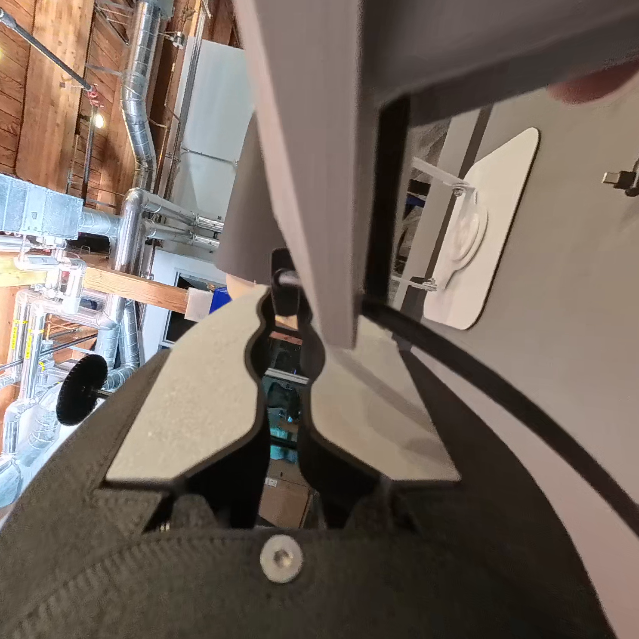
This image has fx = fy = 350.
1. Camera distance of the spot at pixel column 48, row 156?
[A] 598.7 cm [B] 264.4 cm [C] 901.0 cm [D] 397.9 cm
B
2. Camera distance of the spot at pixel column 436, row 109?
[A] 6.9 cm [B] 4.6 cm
A
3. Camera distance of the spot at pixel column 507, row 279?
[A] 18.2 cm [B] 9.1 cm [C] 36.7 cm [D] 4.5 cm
C
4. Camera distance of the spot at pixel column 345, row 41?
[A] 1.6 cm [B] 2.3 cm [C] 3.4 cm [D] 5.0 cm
C
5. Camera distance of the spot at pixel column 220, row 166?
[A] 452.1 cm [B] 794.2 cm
A
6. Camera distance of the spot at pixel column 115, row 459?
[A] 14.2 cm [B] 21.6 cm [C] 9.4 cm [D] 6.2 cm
D
